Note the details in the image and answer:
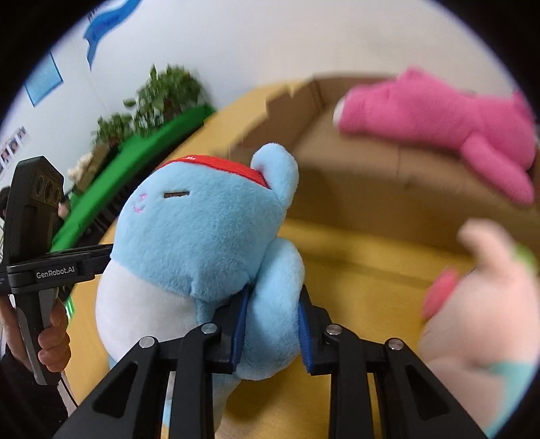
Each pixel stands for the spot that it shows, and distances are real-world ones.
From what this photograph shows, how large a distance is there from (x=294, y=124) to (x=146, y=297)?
345mm

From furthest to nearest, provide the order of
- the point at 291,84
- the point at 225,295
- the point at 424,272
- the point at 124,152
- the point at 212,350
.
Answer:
the point at 124,152 → the point at 291,84 → the point at 424,272 → the point at 225,295 → the point at 212,350

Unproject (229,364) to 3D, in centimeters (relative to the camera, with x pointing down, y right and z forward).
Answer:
(4.6, -1.5, 6.1)

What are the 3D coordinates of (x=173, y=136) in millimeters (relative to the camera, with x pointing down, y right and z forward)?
(-496, -504, 901)

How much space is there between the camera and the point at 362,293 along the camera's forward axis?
16.2 centimetres

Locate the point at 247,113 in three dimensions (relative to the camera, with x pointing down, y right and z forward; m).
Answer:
(-0.358, -0.071, 0.543)

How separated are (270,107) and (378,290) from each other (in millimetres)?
278

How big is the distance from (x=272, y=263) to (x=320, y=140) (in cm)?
27.5

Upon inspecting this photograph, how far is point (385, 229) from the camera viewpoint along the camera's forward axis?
16.8 centimetres

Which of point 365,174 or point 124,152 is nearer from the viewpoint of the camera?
point 365,174

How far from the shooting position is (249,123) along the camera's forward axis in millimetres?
477

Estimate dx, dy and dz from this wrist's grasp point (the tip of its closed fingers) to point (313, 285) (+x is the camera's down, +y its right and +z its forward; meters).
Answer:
(0.011, 0.037, 0.053)

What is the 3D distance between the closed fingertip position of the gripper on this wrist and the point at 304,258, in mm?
80

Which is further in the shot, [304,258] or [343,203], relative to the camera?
[304,258]

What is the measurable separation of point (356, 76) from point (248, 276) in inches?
16.99

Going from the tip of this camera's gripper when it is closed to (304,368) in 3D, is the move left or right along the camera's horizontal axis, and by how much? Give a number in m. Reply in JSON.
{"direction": "right", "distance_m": 0.025}

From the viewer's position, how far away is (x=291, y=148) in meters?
0.32

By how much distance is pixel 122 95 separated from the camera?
1091 mm

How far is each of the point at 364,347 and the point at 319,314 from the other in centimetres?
2.5

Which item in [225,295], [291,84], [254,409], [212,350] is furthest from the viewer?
[291,84]

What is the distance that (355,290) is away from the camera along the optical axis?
0.545ft

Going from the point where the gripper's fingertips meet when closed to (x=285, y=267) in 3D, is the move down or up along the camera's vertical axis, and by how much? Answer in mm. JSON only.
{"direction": "up", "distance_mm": 19}

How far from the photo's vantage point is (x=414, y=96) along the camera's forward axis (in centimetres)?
18.1

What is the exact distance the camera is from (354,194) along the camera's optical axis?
152 mm

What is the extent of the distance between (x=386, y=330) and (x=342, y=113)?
294mm

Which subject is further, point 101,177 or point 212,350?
point 101,177

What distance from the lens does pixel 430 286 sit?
0.14m
